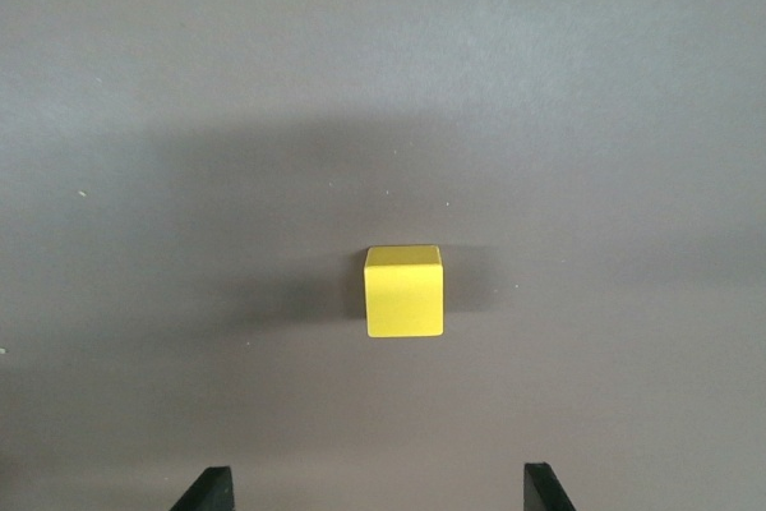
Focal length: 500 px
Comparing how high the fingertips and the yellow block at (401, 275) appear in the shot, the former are lower.
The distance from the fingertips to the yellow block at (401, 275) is 16.8 centimeters.
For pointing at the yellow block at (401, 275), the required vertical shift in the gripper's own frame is up.
